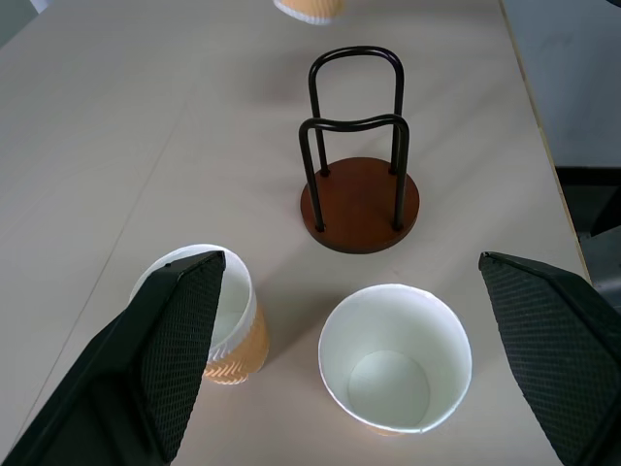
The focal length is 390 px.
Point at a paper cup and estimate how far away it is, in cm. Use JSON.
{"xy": [395, 356], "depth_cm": 26.3}
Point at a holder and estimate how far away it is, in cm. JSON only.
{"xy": [354, 222], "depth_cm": 32.8}
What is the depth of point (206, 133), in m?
0.434
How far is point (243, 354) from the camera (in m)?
0.225
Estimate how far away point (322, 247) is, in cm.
32.9
